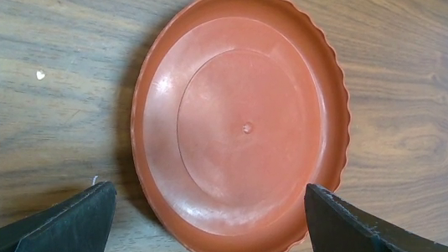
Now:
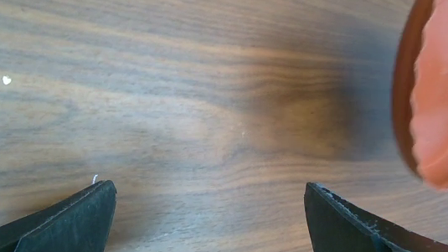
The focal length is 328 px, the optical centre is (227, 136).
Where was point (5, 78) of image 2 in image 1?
[39, 73]
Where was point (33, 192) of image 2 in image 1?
[61, 190]
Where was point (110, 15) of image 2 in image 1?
[145, 12]
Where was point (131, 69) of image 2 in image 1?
[162, 69]
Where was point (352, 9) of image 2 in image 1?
[373, 17]
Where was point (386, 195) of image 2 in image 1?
[388, 201]
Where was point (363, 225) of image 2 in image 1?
on the gripper
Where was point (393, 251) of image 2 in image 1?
on the gripper
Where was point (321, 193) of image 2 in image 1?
on the gripper
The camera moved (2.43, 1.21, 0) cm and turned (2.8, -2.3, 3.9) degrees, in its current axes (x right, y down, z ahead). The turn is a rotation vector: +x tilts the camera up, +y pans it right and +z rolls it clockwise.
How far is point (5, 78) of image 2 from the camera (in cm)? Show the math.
In image 1: (39, 73)
Lens distortion: small
Corrected for the turn = (39, 73) rotated by (-2.8, 2.3, -3.9) degrees = (54, 103)
Shift in x = 54 - 5 = 49 px
Pixels from centre = 54 - 227 = -173 px
Depth = (focal length * move right - pixels from centre * move ahead) / shift = (328 * 2.43 - (-173) * 0) / 49 = (797.04 - 0) / 49 = 797.04 / 49 = 16.3 cm
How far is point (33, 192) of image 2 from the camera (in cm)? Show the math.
In image 1: (61, 190)
Lens distortion: small
Corrected for the turn = (61, 190) rotated by (-2.8, 2.3, -3.9) degrees = (80, 216)
Shift in x = 80 - 33 = 47 px
Pixels from centre = 80 - 227 = -147 px
Depth = (focal length * move right - pixels from centre * move ahead) / shift = (328 * 2.43 - (-147) * 0) / 47 = (797.04 - 0) / 47 = 797.04 / 47 = 17.0 cm
